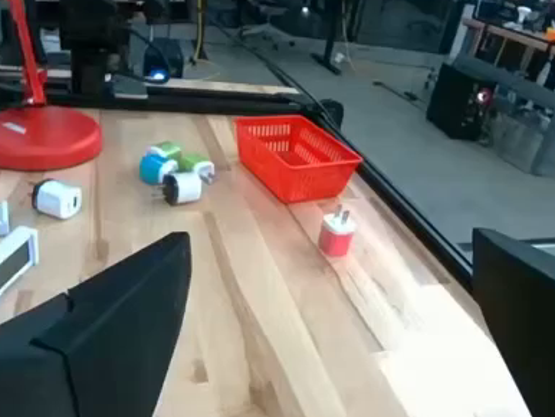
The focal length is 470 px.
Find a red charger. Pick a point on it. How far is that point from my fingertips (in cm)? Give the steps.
Where the fingertips would meet: at (342, 256), depth ≈ 10.9 cm
Red charger: at (337, 230), depth ≈ 47.5 cm
Ahead = object depth − fingertip depth = 47.5 − 10.9 = 36.6 cm
Right of the fingertips ≈ 3.0 cm
Down from the fingertips ≈ 3.6 cm
Straight-line distance = √(ahead² + right² + down²) = √(36.6² + 3.0² + 3.6²) = 36.9 cm
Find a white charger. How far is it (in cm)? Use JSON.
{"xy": [56, 196], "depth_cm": 44.7}
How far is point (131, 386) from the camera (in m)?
0.076
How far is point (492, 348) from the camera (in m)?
0.410
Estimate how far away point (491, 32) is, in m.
3.467
